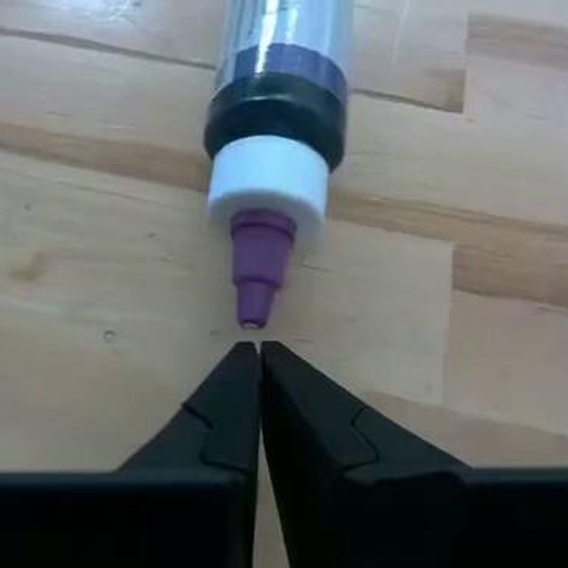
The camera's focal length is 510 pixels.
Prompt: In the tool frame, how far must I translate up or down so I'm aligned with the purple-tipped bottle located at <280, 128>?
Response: 4.8 cm up

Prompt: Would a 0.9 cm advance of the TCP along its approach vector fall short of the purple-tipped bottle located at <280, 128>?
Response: yes

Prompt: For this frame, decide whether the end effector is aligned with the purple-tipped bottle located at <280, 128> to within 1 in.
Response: no

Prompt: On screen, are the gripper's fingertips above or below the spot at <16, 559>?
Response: above

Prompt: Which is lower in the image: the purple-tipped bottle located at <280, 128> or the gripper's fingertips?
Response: the gripper's fingertips

